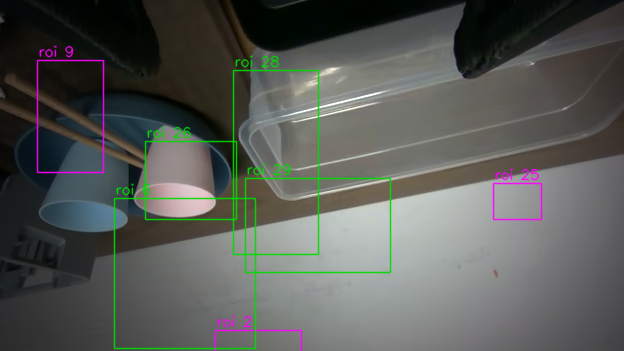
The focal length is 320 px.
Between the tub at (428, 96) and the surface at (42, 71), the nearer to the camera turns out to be the surface at (42, 71).
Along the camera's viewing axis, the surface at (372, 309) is 53 centimetres out.
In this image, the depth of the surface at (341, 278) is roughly 56 centimetres.
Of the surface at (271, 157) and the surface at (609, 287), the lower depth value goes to the surface at (271, 157).
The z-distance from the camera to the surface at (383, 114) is 36 centimetres.
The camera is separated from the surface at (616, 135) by 51 centimetres.
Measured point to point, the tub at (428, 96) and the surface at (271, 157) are 19 centimetres apart.
